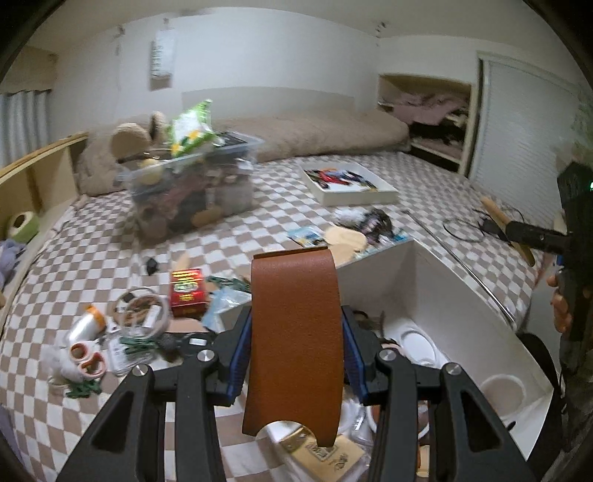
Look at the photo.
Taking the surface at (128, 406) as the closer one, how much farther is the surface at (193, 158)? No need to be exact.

Around 389 millimetres.

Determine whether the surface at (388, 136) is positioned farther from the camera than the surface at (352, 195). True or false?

True.

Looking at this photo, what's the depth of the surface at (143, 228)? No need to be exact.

Around 474 millimetres.

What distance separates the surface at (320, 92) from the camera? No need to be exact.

Around 1229 millimetres.

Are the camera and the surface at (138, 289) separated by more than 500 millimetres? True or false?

False.

